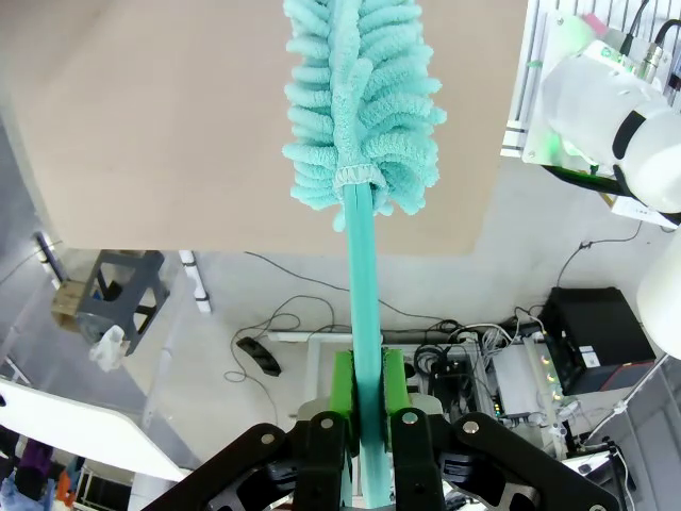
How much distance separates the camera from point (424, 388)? I'd estimate 1710 mm.
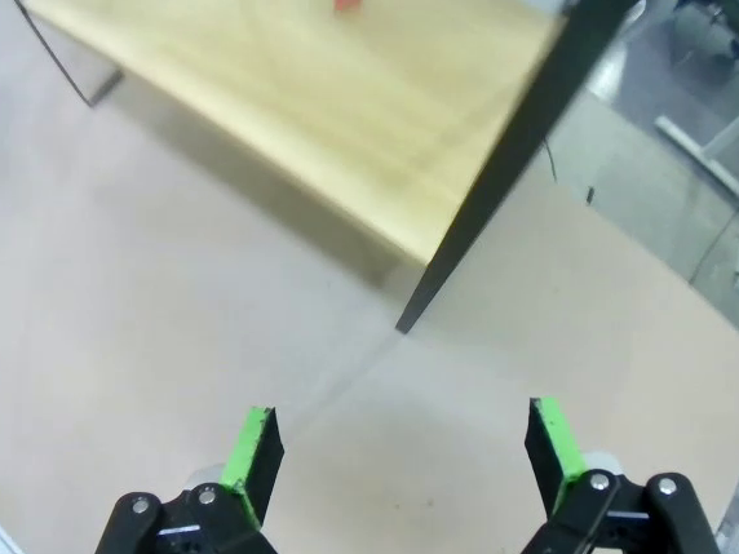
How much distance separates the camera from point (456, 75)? I'd estimate 246 mm.
